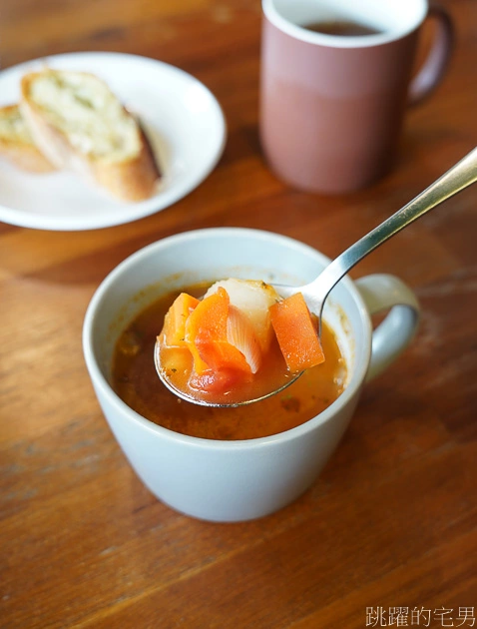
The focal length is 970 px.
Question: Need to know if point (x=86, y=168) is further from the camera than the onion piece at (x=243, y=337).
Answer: Yes

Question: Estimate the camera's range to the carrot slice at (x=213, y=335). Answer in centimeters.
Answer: It's about 33.5cm away.

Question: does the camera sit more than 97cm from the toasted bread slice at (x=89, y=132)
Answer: No

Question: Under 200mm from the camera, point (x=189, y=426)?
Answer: No

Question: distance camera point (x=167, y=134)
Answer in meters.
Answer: It's roughly 0.524m from the lens.

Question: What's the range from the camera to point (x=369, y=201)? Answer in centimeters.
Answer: Roughly 48.9cm.

